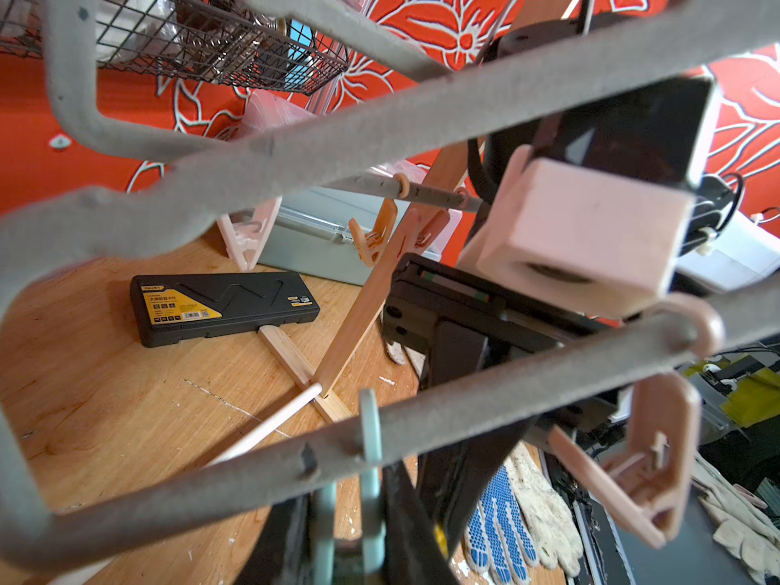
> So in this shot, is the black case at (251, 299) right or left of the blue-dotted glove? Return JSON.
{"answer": "left"}
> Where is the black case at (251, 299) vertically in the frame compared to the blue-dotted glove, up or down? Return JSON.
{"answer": "up"}
